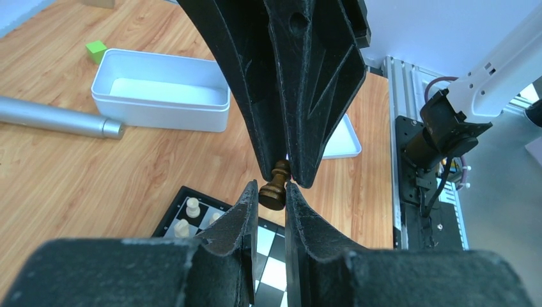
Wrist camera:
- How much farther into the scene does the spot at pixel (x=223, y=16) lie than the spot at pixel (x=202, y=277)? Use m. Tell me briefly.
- By about 0.095 m.
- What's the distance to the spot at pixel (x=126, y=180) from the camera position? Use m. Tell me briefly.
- Around 0.377 m.
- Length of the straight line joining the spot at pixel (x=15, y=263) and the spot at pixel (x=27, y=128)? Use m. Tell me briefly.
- Best guess: 0.188 m.
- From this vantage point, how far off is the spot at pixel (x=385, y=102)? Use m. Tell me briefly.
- Maybe 0.599 m.
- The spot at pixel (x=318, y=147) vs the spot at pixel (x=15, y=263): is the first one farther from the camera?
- nope
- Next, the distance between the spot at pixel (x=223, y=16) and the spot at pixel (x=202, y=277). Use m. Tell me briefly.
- They're about 0.124 m apart.
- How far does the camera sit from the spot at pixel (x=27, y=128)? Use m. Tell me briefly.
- About 0.383 m.
